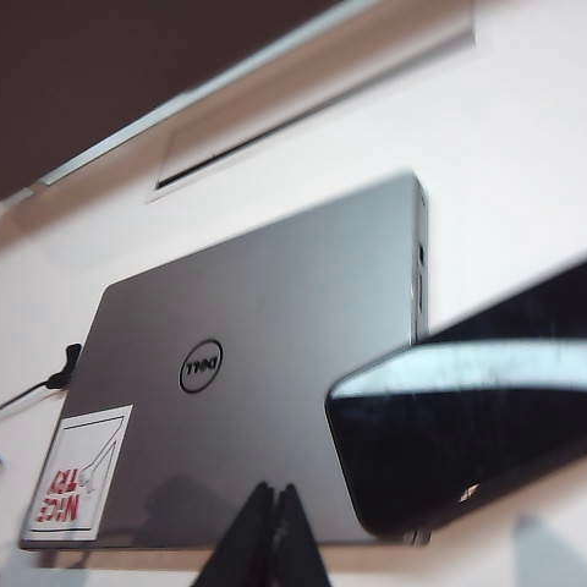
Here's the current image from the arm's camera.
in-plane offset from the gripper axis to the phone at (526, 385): 9 cm to the right, 8 cm down
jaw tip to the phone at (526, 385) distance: 18 cm
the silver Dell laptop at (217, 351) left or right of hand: left
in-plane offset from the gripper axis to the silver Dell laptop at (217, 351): 7 cm to the left, 15 cm down
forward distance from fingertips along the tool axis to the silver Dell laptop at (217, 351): 24 cm
